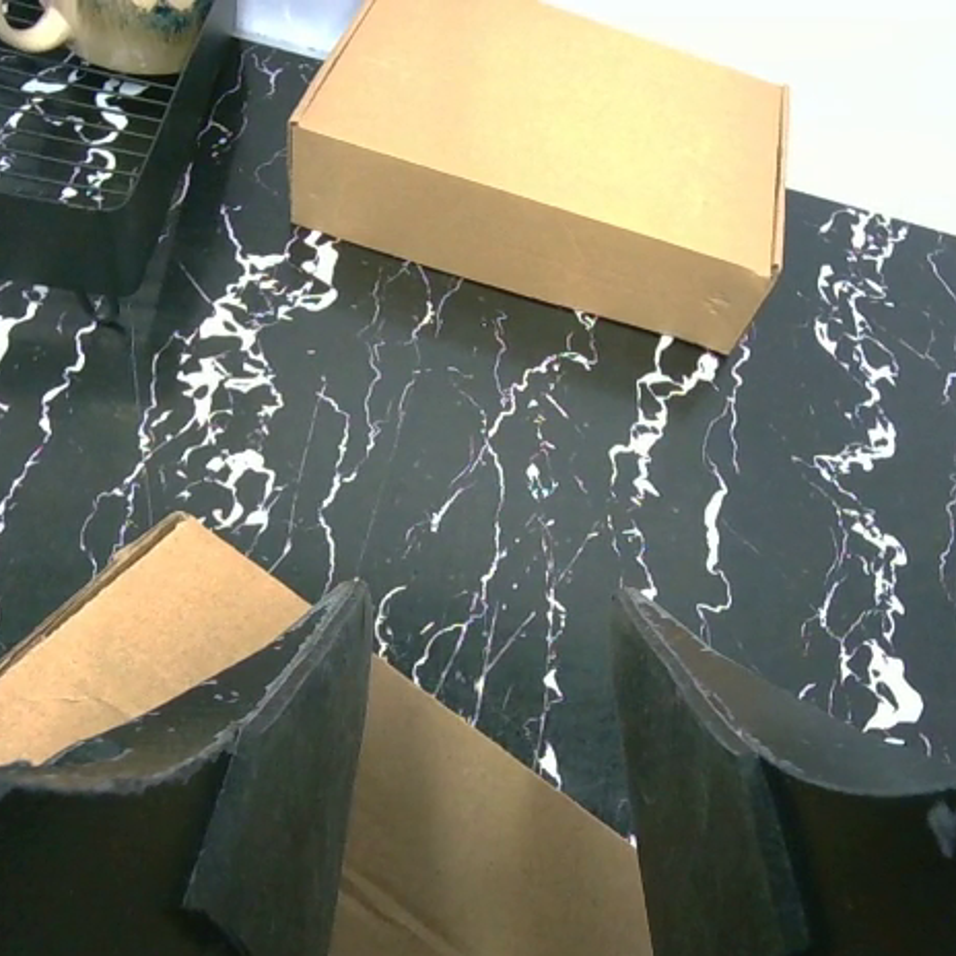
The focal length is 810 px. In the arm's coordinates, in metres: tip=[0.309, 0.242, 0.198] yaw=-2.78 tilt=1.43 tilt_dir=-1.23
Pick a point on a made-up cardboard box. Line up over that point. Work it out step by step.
Made-up cardboard box: pixel (518, 145)
Spot straight below the gripper: (419, 813)
Gap right in the picture ≈ 0.032 m
Gap up in the picture ≈ 0.322 m
Picture right, in the arm's axes = (cos(yaw), sin(yaw)) = (cos(-2.78), sin(-2.78)) = (-0.935, -0.354)
Picture up, in the arm's axes = (-sin(yaw), cos(yaw)) = (0.354, -0.935)
Move = gap right × picture right + gap up × picture up = 0.032 × (-0.935, -0.354) + 0.322 × (0.354, -0.935) = (0.084, -0.312) m
Goal = tip + move = (0.309, 0.242) + (0.084, -0.312) = (0.393, -0.070) m
Length of the move = √(0.084² + (-0.312)²) = 0.323 m
Lined up before moving (within 0.02 m)? 0.323 ≥ 0.02, so no
